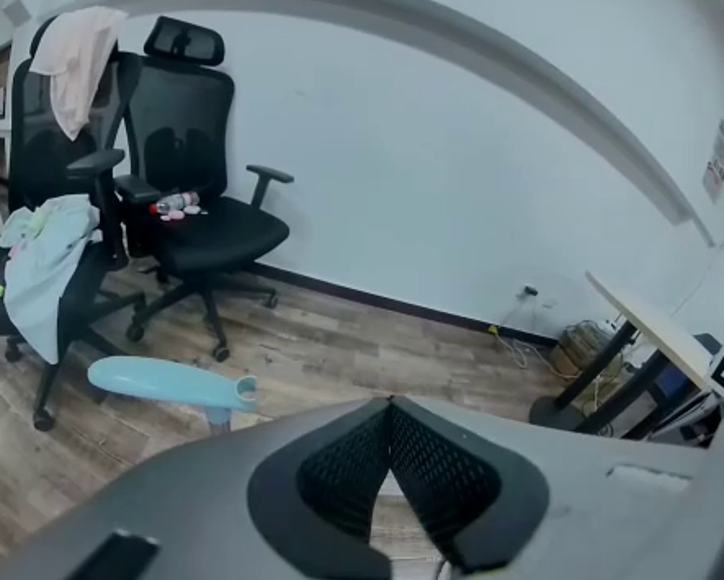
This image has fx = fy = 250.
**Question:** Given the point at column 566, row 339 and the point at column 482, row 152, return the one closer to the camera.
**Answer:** point at column 482, row 152

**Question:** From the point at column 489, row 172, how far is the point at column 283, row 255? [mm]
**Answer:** 1178

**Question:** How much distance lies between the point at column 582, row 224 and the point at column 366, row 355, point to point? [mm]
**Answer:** 1452

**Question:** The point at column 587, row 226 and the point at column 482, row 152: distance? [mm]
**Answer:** 839

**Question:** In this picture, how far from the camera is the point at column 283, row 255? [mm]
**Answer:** 1369

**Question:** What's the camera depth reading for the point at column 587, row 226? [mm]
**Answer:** 1094

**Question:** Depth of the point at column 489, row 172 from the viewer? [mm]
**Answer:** 1020

